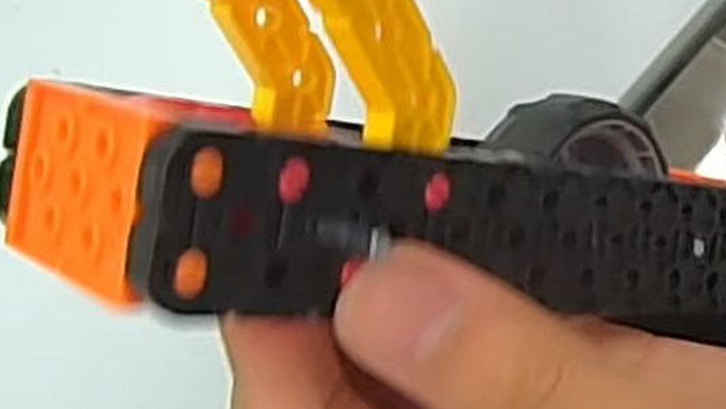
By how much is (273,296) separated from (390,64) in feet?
0.126

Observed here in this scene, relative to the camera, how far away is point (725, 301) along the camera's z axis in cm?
21.0

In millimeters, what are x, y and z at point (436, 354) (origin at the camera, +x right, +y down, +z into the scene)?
(10, 20, 146)

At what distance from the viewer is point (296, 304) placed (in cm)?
14.6

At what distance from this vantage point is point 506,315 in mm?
148

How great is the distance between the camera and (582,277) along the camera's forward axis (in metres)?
0.182

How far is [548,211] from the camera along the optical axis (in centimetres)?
17.3

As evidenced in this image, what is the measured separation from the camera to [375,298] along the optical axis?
5.69 inches

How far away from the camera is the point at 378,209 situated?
0.501ft

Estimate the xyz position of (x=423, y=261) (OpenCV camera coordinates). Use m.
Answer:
(0.008, 0.008, 0.148)

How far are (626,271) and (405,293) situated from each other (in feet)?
0.197

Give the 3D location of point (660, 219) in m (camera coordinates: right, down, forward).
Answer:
(0.054, 0.003, 0.192)

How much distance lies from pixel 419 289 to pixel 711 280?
0.285 feet

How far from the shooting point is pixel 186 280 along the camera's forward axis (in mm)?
135

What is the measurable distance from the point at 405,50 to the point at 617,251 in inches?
2.25

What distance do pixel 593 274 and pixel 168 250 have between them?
3.16 inches

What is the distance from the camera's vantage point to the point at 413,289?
145 millimetres
